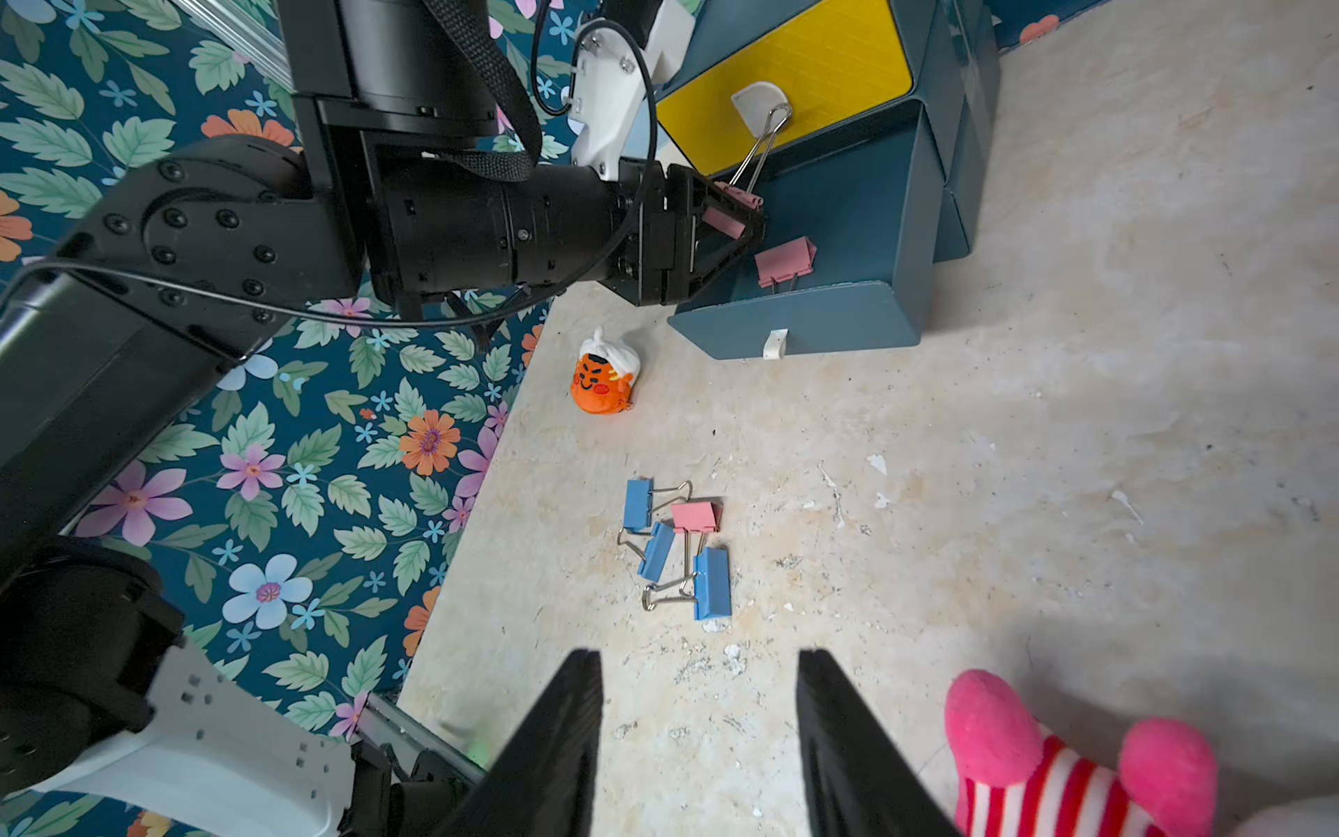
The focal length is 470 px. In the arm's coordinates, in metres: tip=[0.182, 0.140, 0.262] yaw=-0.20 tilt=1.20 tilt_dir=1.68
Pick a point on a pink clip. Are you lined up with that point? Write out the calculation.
Pink clip: pixel (783, 263)
Going straight down, the gripper lands at: (945, 729)
Offset right in the image ≈ -0.024 m
Offset up in the image ≈ 0.287 m
Image right, in the arm's axes = (cos(yaw), sin(yaw)) = (cos(-0.20), sin(-0.20)) = (0.980, -0.199)
Image up, in the arm's axes = (-sin(yaw), cos(yaw)) = (0.199, 0.980)
Move = offset right * image right + offset up * image up = -0.024 * (0.980, -0.199) + 0.287 * (0.199, 0.980) = (0.034, 0.286) m
Goal = tip + move = (0.182, 0.140) + (0.034, 0.286) = (0.216, 0.426) m
Length of the move = sqrt(0.034^2 + 0.286^2) = 0.288 m
Lined up (within 0.02 m)? 0.288 >= 0.02, so no
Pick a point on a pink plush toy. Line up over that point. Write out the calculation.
Pink plush toy: pixel (1029, 789)
Going straight down, the gripper lands at: (945, 729)
Offset right in the image ≈ 0.024 m
Offset up in the image ≈ -0.020 m
Image right, in the arm's axes = (cos(yaw), sin(yaw)) = (cos(-0.20), sin(-0.20)) = (0.980, -0.199)
Image up, in the arm's axes = (-sin(yaw), cos(yaw)) = (0.199, 0.980)
Move = offset right * image right + offset up * image up = 0.024 * (0.980, -0.199) + (-0.020) * (0.199, 0.980) = (0.020, -0.024) m
Goal = tip + move = (0.182, 0.140) + (0.020, -0.024) = (0.202, 0.116) m
Length of the move = sqrt(0.020^2 + (-0.024)^2) = 0.031 m
Already lined up (within 0.02 m)? 0.031 >= 0.02, so no
